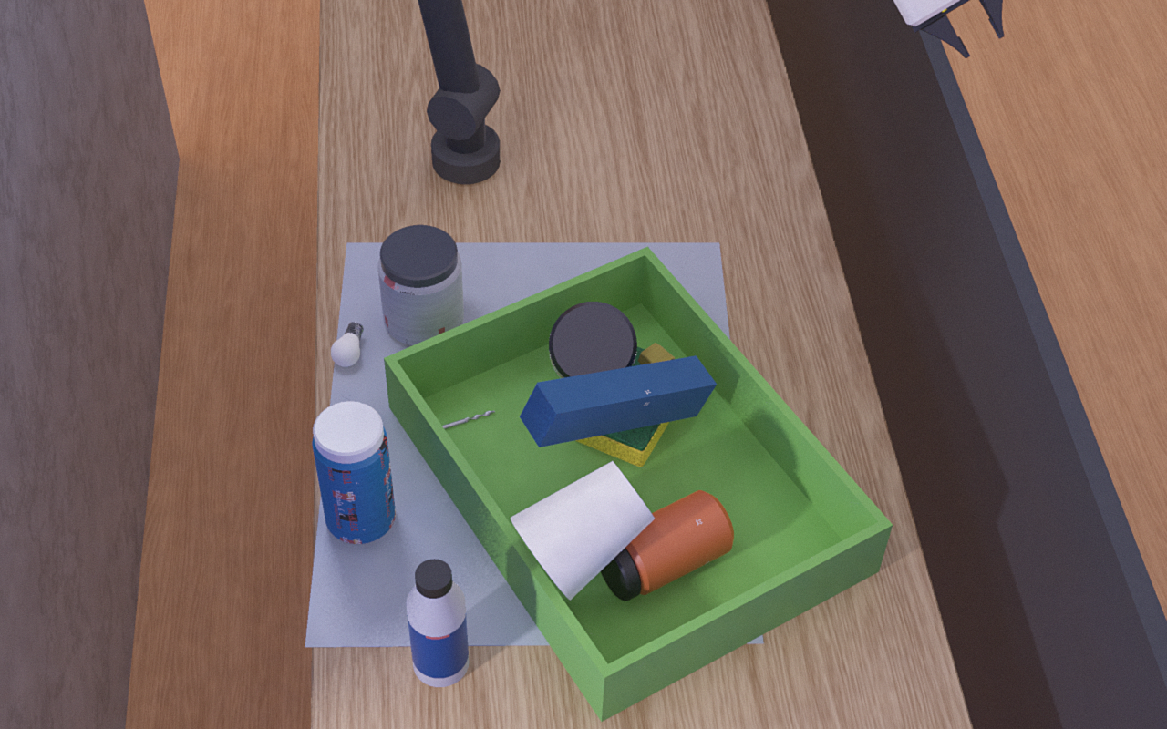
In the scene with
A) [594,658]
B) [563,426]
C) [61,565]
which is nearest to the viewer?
[594,658]

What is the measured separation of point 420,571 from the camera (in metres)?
1.294

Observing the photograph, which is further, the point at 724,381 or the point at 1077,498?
the point at 724,381

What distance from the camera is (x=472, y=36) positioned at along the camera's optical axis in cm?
196.9

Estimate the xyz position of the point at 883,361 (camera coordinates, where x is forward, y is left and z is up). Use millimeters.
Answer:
(1945, -365, 4)

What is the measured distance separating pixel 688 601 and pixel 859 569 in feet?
0.513

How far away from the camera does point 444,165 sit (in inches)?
69.99

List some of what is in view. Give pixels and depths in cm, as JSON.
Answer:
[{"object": "cup", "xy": [583, 527], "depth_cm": 134.7}, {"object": "can", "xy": [592, 340], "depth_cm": 153.3}]

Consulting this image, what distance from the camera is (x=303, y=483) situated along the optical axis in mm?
2582

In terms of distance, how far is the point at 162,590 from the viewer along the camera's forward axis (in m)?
2.445

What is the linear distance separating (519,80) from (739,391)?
22.15 inches

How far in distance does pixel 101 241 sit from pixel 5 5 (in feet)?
1.683

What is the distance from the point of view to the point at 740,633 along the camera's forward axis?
1396mm

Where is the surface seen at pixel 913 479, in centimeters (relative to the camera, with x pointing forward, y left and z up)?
(184.7, -38.2, -13.3)

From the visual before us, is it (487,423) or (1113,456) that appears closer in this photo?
(487,423)

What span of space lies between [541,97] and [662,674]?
0.796 meters

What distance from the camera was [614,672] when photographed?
1311 millimetres

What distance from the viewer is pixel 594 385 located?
1.447 metres
